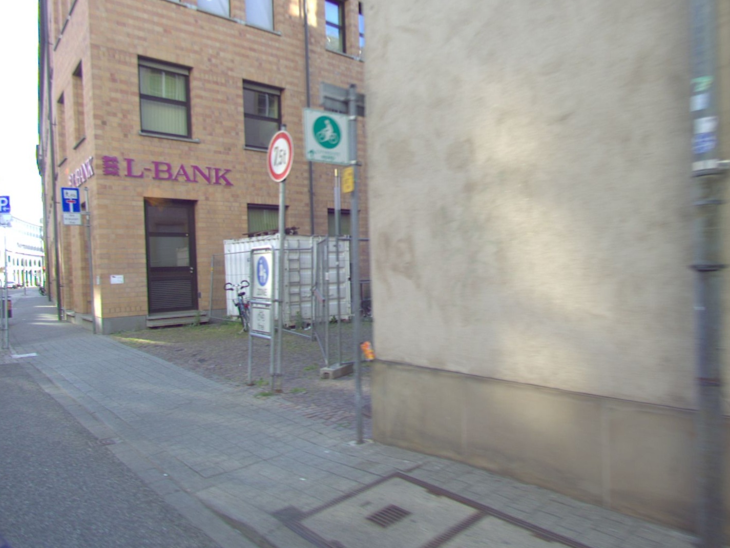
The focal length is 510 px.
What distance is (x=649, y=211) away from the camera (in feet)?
8.73

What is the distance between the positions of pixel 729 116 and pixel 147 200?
46.4 feet

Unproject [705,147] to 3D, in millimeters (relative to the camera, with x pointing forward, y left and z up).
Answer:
(2464, -1686, 607)

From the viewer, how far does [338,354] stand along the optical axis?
9.06 m

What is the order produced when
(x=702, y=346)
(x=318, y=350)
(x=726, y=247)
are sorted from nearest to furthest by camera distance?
1. (x=726, y=247)
2. (x=702, y=346)
3. (x=318, y=350)

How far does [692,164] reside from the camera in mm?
2519

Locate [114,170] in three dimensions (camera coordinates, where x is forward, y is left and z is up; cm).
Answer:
(1365, 653, 261)

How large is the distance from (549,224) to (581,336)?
688 millimetres

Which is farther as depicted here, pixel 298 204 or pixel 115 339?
pixel 298 204

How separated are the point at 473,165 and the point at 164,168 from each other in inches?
505

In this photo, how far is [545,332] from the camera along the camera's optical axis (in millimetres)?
3165

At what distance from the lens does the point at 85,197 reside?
14.4 m

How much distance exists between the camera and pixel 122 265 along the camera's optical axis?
1379cm

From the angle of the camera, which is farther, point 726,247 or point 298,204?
point 298,204

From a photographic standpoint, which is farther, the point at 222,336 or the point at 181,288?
the point at 181,288

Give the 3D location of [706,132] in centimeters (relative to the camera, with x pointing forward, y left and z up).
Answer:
(247, -170, 69)

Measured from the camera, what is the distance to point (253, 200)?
16.1 metres

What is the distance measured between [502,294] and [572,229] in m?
0.64

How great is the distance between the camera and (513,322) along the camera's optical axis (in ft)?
10.9

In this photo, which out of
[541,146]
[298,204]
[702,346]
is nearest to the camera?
[702,346]

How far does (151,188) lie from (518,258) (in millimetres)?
13080

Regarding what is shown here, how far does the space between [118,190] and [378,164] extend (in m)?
11.6

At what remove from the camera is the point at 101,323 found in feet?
45.1
